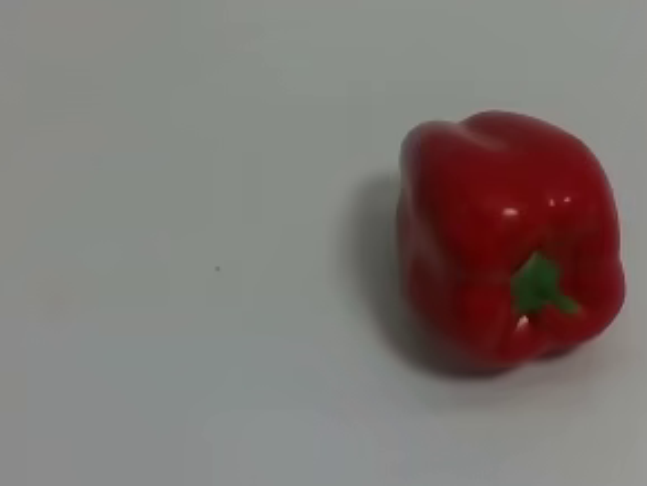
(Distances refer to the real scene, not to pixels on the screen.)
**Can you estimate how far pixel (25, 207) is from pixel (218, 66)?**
Straight line: 99 mm.

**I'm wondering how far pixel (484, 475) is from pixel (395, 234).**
Roughly 103 mm.

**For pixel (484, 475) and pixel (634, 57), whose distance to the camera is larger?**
The more distant is pixel (634, 57).

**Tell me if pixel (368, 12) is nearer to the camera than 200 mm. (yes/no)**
no

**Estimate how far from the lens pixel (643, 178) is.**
505 mm from the camera.

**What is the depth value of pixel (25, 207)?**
The camera is 501 mm from pixel (25, 207).

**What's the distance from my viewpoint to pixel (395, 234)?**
Roughly 488 mm.

